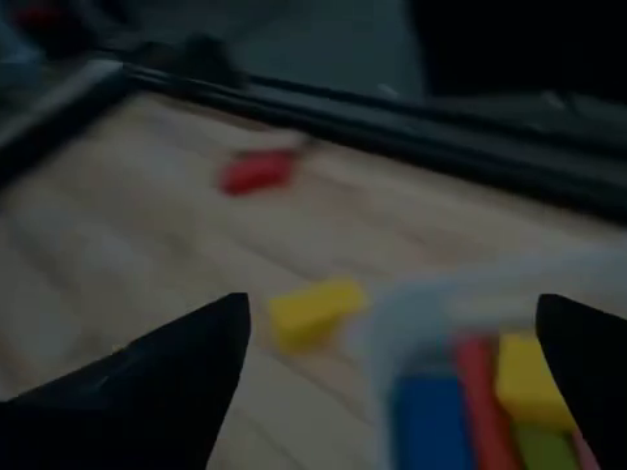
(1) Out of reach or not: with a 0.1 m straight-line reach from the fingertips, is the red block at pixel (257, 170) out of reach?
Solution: Yep
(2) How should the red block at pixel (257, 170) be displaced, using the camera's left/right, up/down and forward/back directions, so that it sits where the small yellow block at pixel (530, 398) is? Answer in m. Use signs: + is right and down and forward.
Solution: +0.159, +0.126, -0.208
